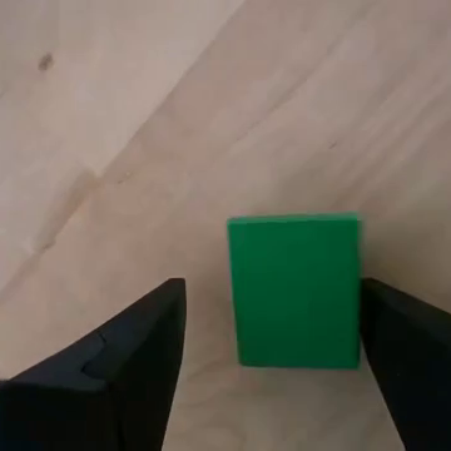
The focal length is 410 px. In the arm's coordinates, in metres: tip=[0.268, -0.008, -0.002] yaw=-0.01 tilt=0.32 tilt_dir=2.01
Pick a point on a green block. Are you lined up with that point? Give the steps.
Green block: at (295, 261)
Going straight down, the gripper lands at: (267, 300)
Error right in the image ~ 0.007 m
Error up in the image ~ 0.013 m
Image right, in the arm's axes = (cos(yaw), sin(yaw)) = (cos(-0.01), sin(-0.01)) = (1.000, -0.010)
Image up, in the arm's axes = (-sin(yaw), cos(yaw)) = (0.010, 1.000)
Move = error right * image right + error up * image up = 0.007 * (1.000, -0.010) + 0.013 * (0.010, 1.000) = (0.007, 0.013) m
Target = tip + move = (0.268, -0.008) + (0.007, 0.013) = (0.275, 0.005) m
Length of the move = sqrt(0.007**2 + 0.013**2) = 0.015 m
Lined up (within 0.02 m)? 0.015 < 0.02, so yes
